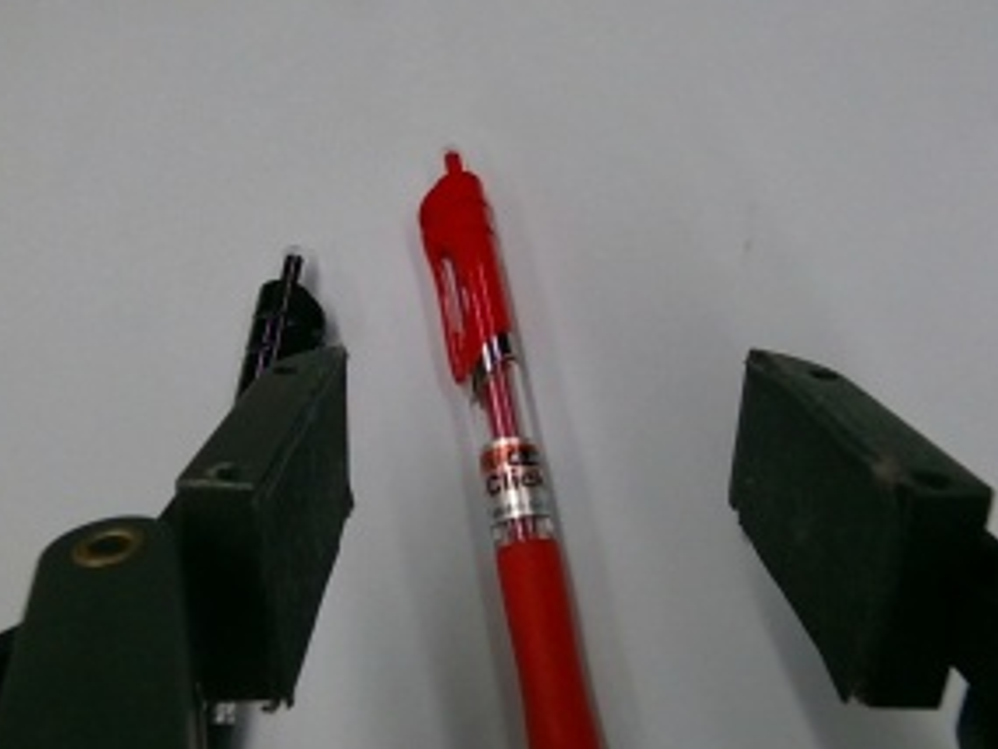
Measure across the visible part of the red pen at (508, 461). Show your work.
Physical span ≈ 1.1 cm
Edge pixels: (481, 467), (540, 455)
Apparent span = √((540 − 481)² + (467 − 455)²) = 60 px
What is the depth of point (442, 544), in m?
0.147
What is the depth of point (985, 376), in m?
0.157
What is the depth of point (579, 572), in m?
0.143
